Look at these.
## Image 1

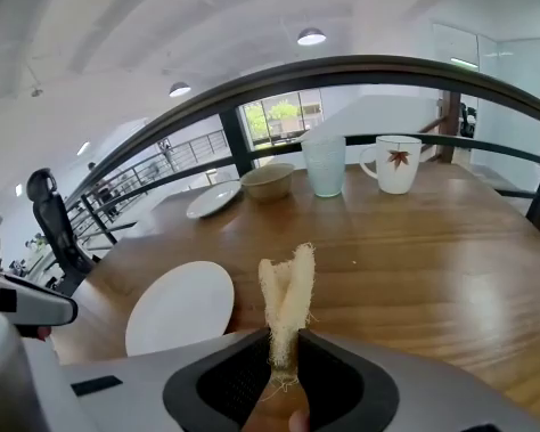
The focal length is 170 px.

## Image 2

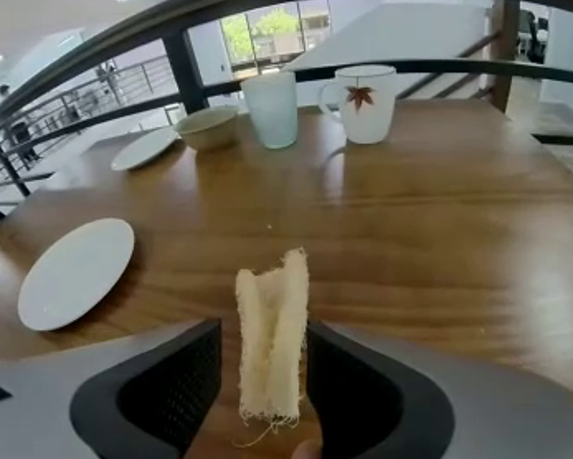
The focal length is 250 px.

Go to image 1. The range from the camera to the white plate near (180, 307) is 180 mm.
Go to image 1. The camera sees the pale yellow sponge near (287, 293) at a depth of 106 mm.
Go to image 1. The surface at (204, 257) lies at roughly 257 mm from the camera.
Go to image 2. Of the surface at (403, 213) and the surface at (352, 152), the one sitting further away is the surface at (352, 152).
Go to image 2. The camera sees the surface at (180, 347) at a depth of 76 mm.
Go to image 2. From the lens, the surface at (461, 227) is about 195 mm away.
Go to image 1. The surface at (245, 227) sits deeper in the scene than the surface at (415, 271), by 159 mm.
